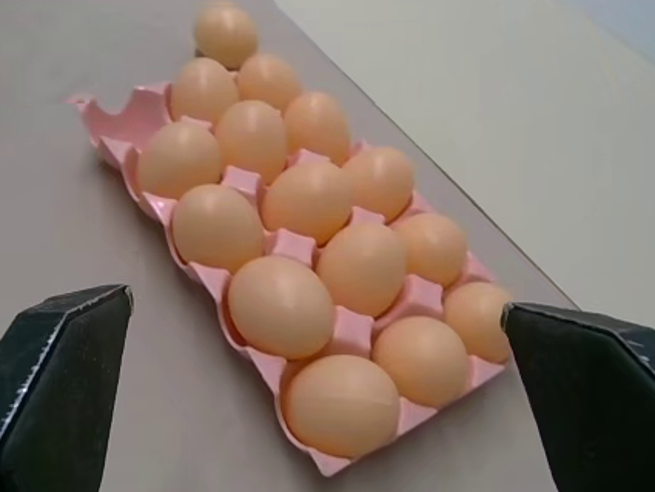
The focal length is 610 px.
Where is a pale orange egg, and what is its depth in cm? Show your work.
Location: (339, 406)
Edge pixels: (282, 406), (398, 406)
Size in pixels = 398 - 282 = 116 px
Physical size ≈ 4.3 cm
Distance from the camera = focal length * physical size / size in pixels = 610 * 4.3 / 116 = 22.6 cm
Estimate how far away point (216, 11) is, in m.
0.407
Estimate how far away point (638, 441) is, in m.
0.068
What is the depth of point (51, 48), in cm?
38.6
